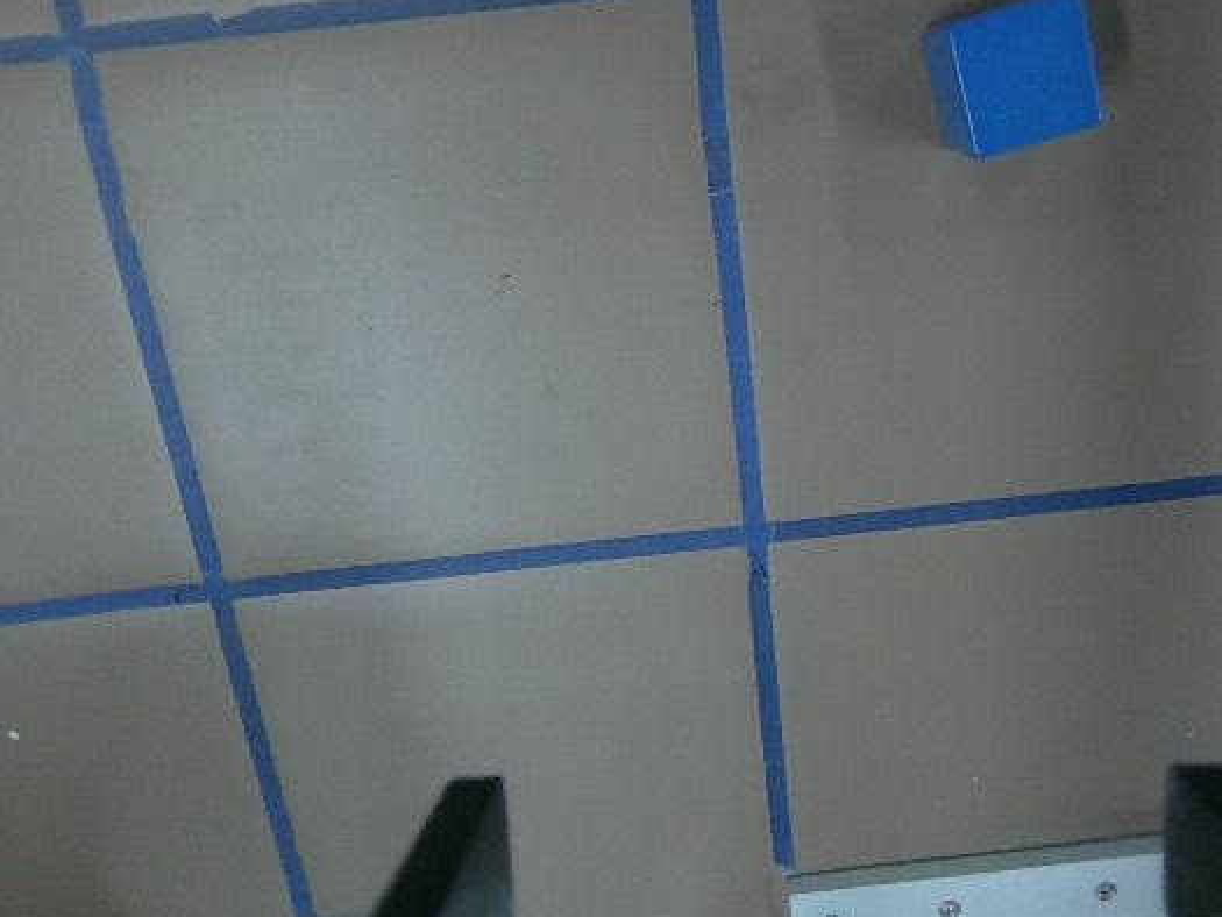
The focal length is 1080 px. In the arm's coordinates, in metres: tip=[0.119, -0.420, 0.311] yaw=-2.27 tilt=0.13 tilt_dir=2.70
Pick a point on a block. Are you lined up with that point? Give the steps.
Block: pixel (1011, 66)
Spot straight below the gripper: (752, 366)
Gap right in the image ≈ 0.094 m
Gap up in the image ≈ 0.118 m
Image right, in the arm's axes = (cos(yaw), sin(yaw)) = (cos(-2.27), sin(-2.27)) = (-0.644, -0.765)
Image up, in the arm's axes = (-sin(yaw), cos(yaw)) = (0.765, -0.644)
Move = gap right × image right + gap up × image up = 0.094 × (-0.644, -0.765) + 0.118 × (0.765, -0.644) = (0.030, -0.148) m
Goal = tip + move = (0.119, -0.420) + (0.030, -0.148) = (0.149, -0.568) m
Distance to move = √(0.030² + (-0.148)²) = 0.151 m
Lined up (within 0.02 m)? 0.151 ≥ 0.02, so no
